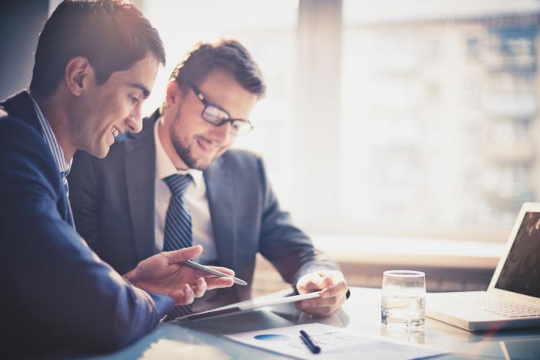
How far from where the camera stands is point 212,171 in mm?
1877

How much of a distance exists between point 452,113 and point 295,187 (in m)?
0.86

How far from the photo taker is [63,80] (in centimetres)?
113

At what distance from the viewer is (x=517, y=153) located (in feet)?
8.09

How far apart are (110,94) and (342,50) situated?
167 cm

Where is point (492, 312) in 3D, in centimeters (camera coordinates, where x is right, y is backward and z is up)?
(49, -113, -29)

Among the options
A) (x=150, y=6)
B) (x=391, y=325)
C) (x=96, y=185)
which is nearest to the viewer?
(x=391, y=325)

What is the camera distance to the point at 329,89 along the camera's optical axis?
8.59ft

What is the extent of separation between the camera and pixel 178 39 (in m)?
2.03

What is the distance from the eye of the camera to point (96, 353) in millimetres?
858

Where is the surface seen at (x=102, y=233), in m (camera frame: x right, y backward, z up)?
(-0.52, -1.60, -0.17)

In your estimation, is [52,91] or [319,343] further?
[52,91]

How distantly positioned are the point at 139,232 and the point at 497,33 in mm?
1975

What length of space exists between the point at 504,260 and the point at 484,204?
126 centimetres

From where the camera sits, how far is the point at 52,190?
2.98ft

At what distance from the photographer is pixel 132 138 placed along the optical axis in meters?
1.70

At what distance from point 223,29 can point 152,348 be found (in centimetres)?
198

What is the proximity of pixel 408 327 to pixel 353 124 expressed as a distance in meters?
1.65

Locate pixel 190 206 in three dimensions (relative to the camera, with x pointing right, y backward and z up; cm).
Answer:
(-28, -180, -9)

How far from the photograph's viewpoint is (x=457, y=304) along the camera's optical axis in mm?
1227

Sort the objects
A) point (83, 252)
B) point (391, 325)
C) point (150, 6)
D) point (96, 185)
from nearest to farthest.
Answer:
point (83, 252)
point (391, 325)
point (96, 185)
point (150, 6)

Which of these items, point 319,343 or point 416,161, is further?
point 416,161

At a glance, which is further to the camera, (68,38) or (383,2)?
(383,2)
